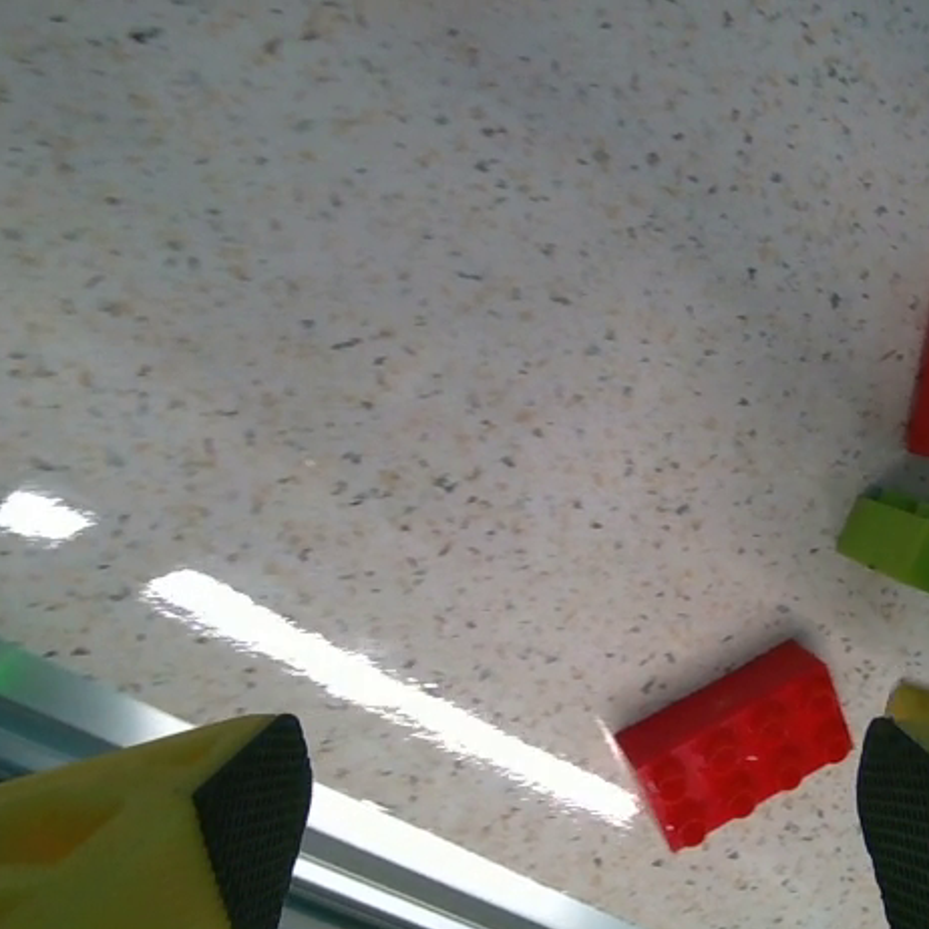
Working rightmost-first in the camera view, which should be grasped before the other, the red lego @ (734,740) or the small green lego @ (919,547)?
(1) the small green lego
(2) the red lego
(1) the small green lego
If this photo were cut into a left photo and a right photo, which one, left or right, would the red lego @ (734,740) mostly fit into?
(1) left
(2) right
(2) right
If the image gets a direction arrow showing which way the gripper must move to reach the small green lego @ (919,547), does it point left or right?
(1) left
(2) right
(2) right
